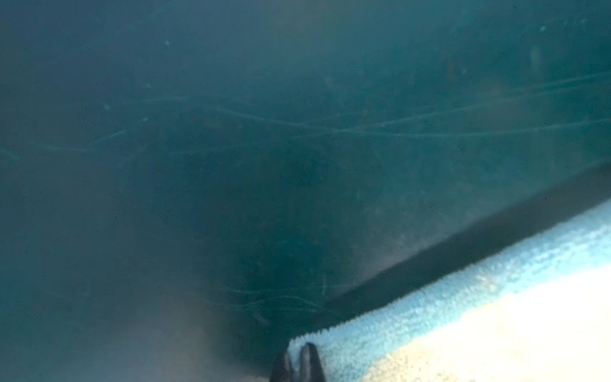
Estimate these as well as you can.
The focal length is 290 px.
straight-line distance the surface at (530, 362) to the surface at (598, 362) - 0.8 inches
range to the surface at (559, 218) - 3.6 inches
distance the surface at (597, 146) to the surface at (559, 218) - 0.9 inches
